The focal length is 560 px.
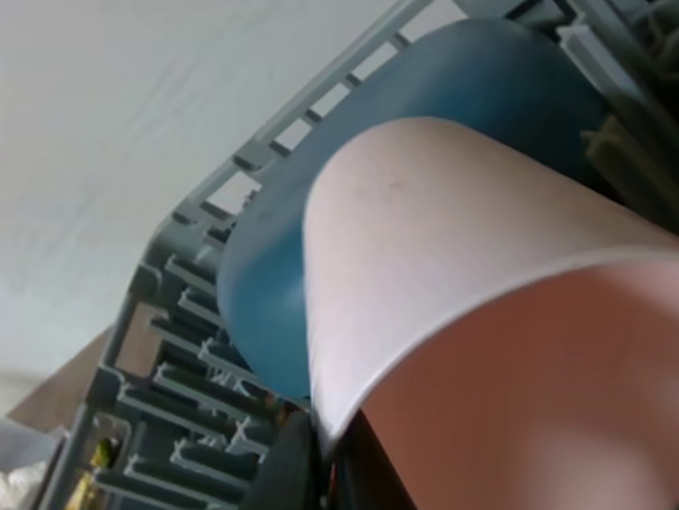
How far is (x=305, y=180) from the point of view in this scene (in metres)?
0.247

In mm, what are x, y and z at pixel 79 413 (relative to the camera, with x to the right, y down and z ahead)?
(-183, 111, 381)

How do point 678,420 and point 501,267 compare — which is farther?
point 678,420

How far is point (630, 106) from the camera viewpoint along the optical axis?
199 mm

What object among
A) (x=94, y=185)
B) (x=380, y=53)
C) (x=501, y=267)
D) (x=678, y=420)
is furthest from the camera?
(x=94, y=185)

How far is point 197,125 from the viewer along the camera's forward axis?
546 mm

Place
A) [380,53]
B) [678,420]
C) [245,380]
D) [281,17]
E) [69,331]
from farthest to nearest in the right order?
[69,331] > [281,17] > [245,380] > [380,53] > [678,420]

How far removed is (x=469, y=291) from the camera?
0.259ft

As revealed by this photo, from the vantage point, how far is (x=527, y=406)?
14.0 centimetres

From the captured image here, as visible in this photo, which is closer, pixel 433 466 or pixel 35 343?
pixel 433 466

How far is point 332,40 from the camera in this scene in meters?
0.466

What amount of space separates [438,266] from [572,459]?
7.5 centimetres

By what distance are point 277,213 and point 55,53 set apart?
390mm

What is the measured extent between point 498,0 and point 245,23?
248 mm

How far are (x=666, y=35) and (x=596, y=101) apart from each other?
0.103m

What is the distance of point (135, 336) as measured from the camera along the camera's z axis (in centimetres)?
42.9

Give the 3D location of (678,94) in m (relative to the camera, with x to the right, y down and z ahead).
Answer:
(0.142, -0.067, 0.237)

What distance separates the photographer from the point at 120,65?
0.503m

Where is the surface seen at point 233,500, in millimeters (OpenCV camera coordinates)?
(-62, 144, 323)

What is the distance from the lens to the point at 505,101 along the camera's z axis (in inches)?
7.32

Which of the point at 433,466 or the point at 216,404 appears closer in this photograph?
the point at 433,466

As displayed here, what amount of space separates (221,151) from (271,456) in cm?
52.2

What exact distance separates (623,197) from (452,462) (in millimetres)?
93
